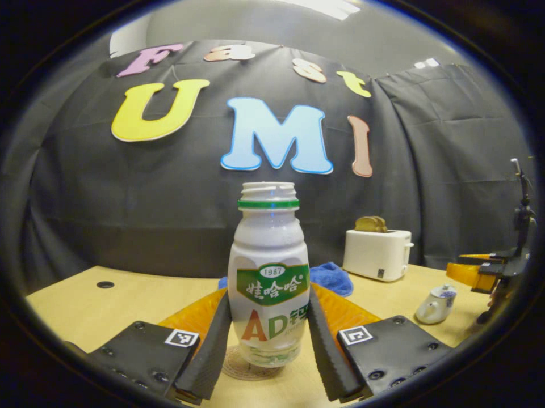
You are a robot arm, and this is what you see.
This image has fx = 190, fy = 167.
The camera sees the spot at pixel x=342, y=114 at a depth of 72.4 cm.
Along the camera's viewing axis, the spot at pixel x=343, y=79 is 80.5 cm out.
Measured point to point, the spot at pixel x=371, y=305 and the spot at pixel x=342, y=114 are 85.8 cm apart.
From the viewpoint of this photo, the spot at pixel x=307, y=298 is 10.6 cm away.
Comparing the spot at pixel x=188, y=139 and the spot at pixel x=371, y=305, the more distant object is the spot at pixel x=188, y=139.
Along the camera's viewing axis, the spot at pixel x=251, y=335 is 9.3 cm out.
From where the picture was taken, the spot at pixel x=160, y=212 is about 47.8 cm away.
